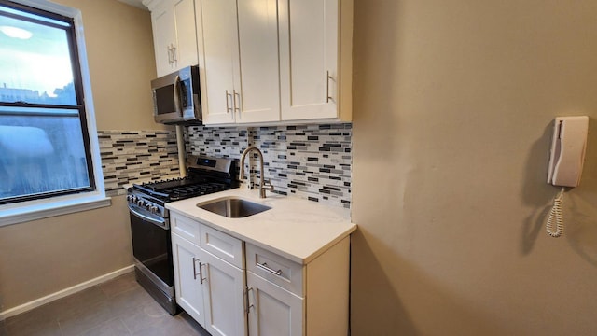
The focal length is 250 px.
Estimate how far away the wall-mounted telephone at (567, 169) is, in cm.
72.0
